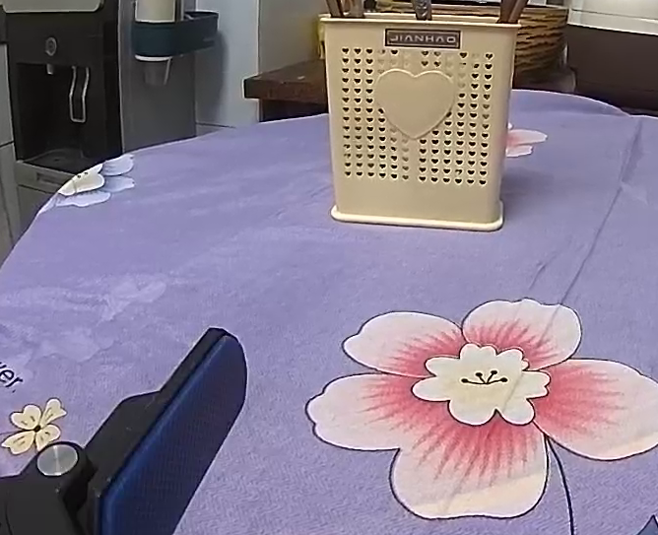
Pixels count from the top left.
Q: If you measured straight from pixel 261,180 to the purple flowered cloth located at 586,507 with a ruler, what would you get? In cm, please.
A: 41.8 cm.
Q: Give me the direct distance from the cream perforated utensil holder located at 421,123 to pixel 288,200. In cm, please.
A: 14.2 cm.
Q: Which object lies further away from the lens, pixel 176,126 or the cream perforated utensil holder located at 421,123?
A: Pixel 176,126.
